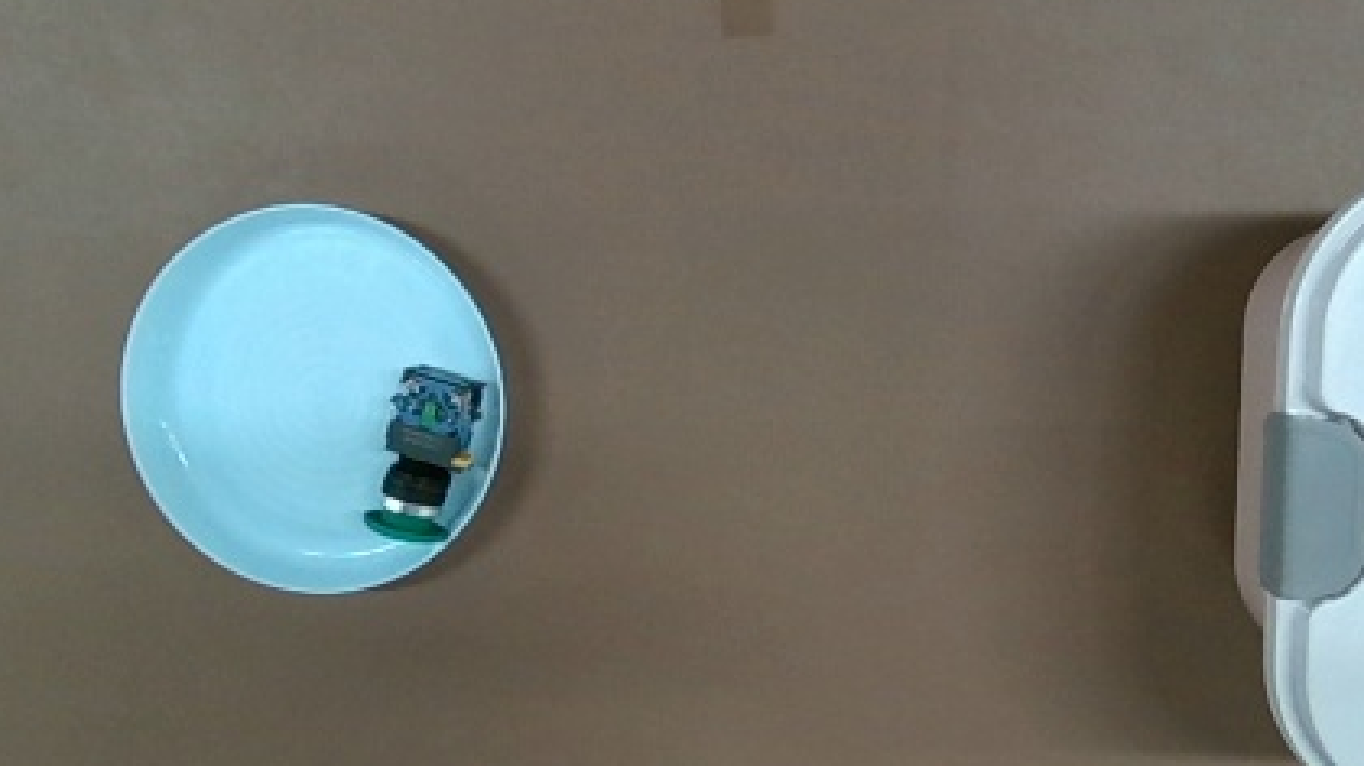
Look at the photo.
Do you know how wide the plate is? 183 millimetres
